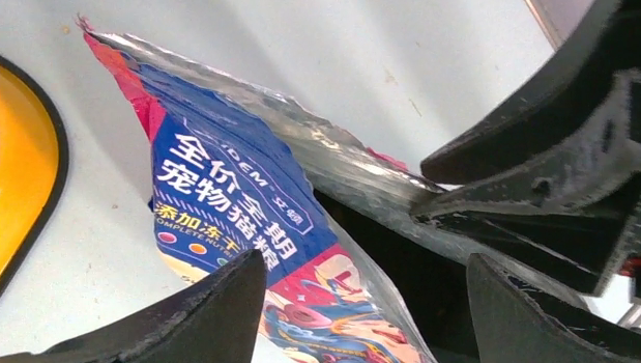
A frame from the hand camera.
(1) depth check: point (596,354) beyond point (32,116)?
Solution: no
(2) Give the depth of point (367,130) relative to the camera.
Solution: 51.1 centimeters
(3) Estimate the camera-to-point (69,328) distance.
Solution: 40.6 centimeters
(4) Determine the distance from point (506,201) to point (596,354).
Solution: 7.2 centimeters
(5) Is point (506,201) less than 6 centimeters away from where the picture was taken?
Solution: no
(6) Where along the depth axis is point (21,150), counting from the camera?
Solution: 39.3 centimeters
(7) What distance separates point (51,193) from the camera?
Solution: 42.0 centimeters
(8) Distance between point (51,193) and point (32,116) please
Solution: 6.7 centimeters
